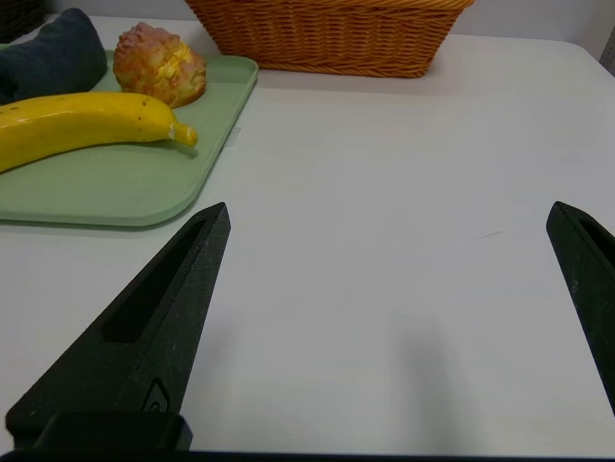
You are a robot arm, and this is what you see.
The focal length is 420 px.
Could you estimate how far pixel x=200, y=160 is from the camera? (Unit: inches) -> 12.7 in
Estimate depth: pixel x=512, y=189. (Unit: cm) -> 29.1 cm
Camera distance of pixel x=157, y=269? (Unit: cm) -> 9.3 cm
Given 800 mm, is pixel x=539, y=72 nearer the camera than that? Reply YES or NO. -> YES
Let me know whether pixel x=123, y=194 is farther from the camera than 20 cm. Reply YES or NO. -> YES
